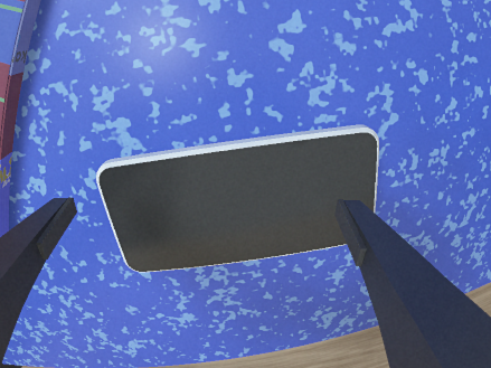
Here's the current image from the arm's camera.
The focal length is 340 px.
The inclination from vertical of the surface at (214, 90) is 90 degrees.
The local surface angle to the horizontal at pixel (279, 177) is 0 degrees.
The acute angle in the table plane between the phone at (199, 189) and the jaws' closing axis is 8 degrees.
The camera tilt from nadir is 27 degrees.
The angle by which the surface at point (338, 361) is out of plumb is 0 degrees.
